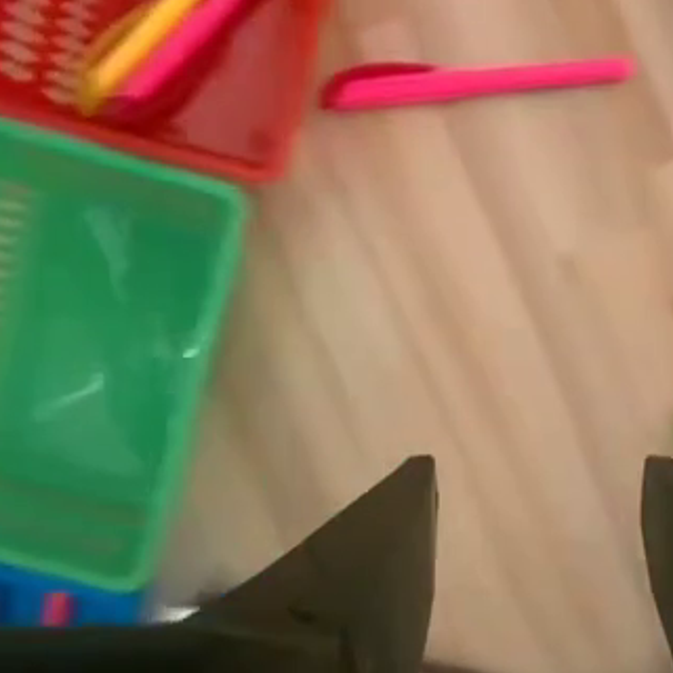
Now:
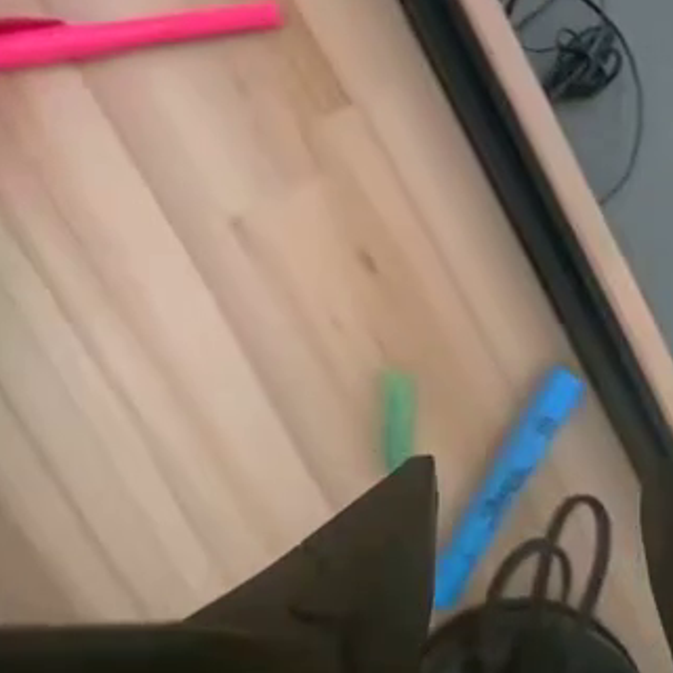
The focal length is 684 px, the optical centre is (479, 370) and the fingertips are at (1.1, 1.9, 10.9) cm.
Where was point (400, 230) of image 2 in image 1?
out of view
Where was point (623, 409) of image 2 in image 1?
out of view
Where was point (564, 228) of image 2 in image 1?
out of view
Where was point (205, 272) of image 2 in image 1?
[531, 304]
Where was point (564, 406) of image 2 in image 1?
out of view
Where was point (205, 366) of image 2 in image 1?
[520, 393]
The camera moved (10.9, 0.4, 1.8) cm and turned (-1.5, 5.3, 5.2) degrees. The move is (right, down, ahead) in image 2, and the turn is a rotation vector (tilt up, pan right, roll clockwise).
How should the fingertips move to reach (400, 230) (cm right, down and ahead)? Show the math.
Same point in image 1: out of view, so can't triangulate
Estimated depth ≈ 30.2 cm
Right of the camera = (x − centre x) × depth / focal length = (400 − 479) × 30.2 / 684 = -3.5 cm
Down from the camera = (y − centre y) × depth / focal length = (230 − 370) × 30.2 / 684 = -6.2 cm
Offset = (right, down, depth) − fingertips = (-3.5, -6.2, 30.2) − (1.1, 1.9, 10.9) = (-4.6, -8.1, 19.3) cm
Between the fingers? no
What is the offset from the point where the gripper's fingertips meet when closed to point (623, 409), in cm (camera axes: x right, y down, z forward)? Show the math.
Same point in image 1: out of view, so can't triangulate
Estimated depth ≈ 31.1 cm
Right of the camera = (x − centre x) × depth / focal length = (623 − 479) × 31.1 / 684 = 6.5 cm
Down from the camera = (y − centre y) × depth / focal length = (409 − 370) × 31.1 / 684 = 1.8 cm
Offset = (right, down, depth) − fingertips = (6.5, 1.8, 31.1) − (1.1, 1.9, 10.9) = (5.4, -0.1, 20.2) cm
Between the fingers? no
